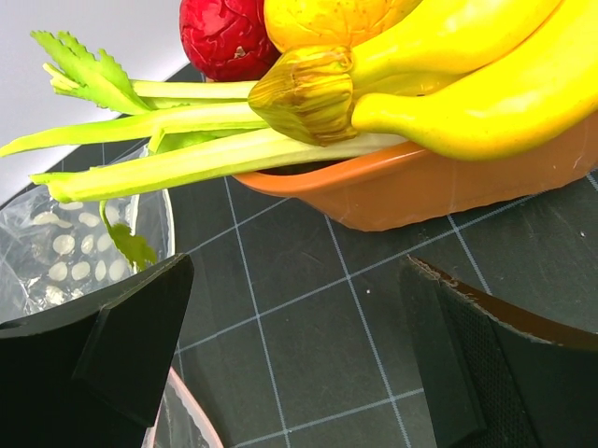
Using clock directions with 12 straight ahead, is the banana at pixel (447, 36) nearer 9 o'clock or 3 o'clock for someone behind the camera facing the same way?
3 o'clock
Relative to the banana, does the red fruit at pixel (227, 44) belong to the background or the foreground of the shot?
the background
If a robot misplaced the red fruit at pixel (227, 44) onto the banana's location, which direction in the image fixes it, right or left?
left
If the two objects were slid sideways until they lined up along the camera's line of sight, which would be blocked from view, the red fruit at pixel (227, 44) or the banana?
the red fruit
